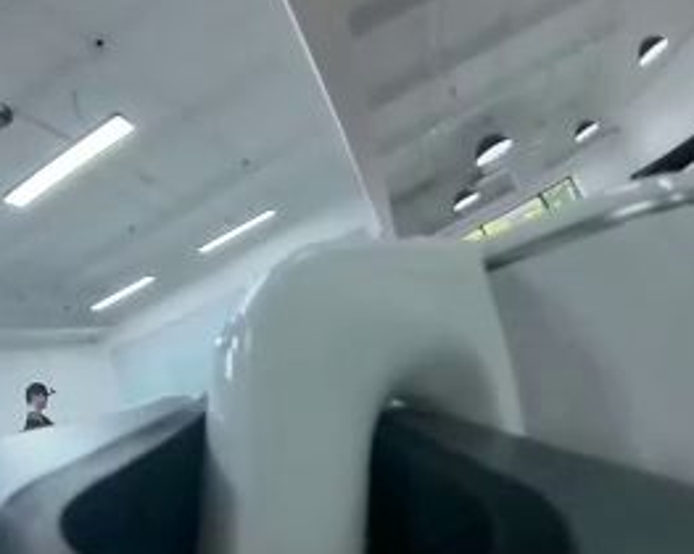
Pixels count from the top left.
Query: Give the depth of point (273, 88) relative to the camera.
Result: I'd say 4183 mm.
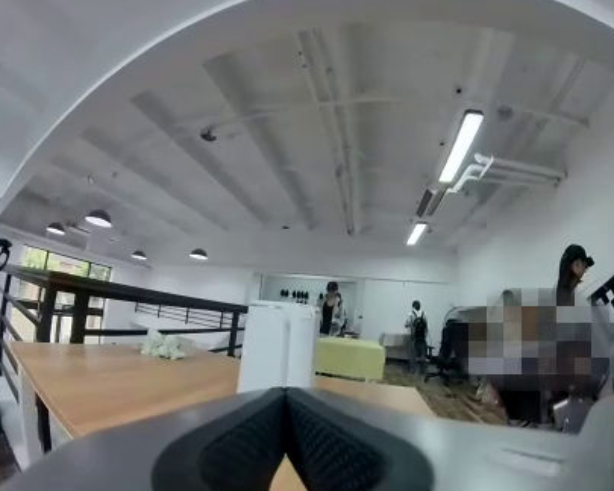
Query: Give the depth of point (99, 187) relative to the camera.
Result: I'd say 4553 mm.
